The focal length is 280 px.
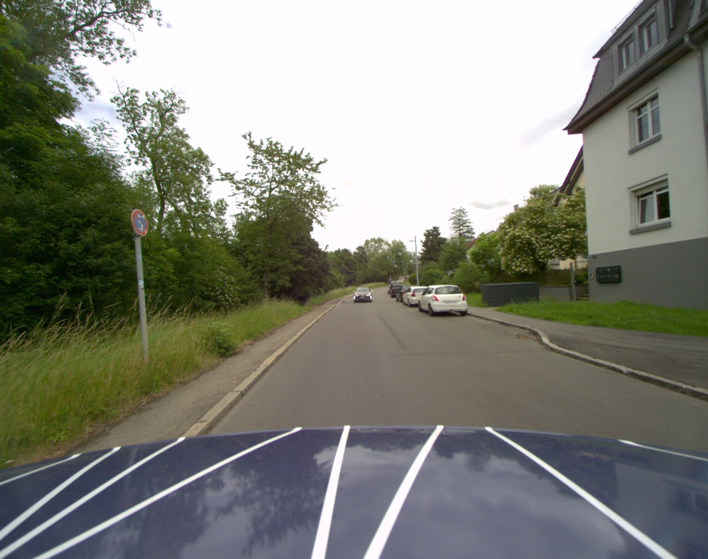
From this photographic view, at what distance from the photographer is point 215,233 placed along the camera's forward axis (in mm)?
33155

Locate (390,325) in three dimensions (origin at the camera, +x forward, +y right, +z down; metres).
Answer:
(10.77, 1.41, 1.81)

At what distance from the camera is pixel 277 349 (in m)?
7.12

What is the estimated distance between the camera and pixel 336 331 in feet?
33.1

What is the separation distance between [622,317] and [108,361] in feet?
42.2

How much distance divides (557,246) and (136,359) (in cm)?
2030

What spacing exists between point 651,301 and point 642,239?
2.52 meters

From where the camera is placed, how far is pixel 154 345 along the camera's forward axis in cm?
447

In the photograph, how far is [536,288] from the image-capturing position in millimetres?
15468

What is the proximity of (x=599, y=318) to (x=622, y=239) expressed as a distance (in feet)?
18.6

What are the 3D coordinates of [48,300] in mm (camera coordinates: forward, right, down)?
(9426, -10762, 741)

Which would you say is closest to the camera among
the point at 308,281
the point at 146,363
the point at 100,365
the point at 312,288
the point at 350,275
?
the point at 100,365

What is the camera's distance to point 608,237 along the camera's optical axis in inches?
515

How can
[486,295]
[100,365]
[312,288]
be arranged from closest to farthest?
[100,365], [486,295], [312,288]

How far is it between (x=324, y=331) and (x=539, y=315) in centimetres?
828

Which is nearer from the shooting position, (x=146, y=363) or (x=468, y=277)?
(x=146, y=363)

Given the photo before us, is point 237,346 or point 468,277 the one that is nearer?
point 237,346

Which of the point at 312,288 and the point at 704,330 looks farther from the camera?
the point at 312,288

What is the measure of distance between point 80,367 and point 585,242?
2147cm

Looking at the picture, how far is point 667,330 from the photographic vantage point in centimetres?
714

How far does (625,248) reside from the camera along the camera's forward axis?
12.2 meters

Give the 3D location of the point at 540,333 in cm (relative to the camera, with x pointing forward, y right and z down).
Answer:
(789, 528, 155)

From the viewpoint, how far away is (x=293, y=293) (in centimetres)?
3375
